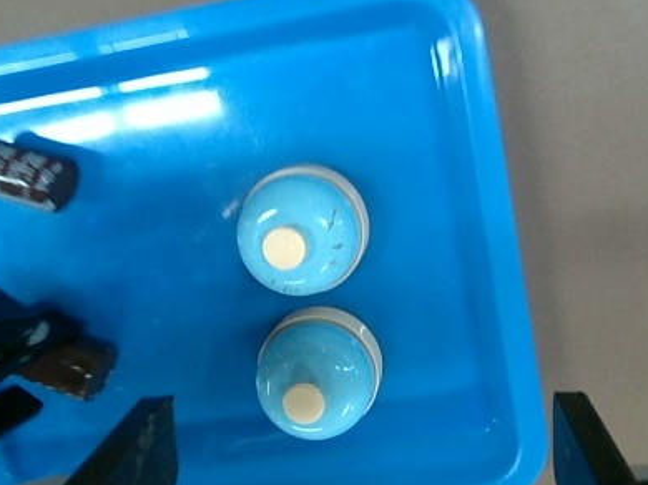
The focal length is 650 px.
For alignment with the gripper, which side of the frame should the capacitor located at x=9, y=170 be shifted toward? right
In the camera image, which side of the blue tray located at x=359, y=73 is the hand on: right or left? right
Would the gripper's fingertips be short of the capacitor after a 10 inches push forward? no
To place the blue tray located at x=359, y=73 at the capacitor, would a person move it down or up in the picture? down
Is the gripper's fingertip position short of the blue tray located at x=359, y=73 after moving 10 inches forward? no
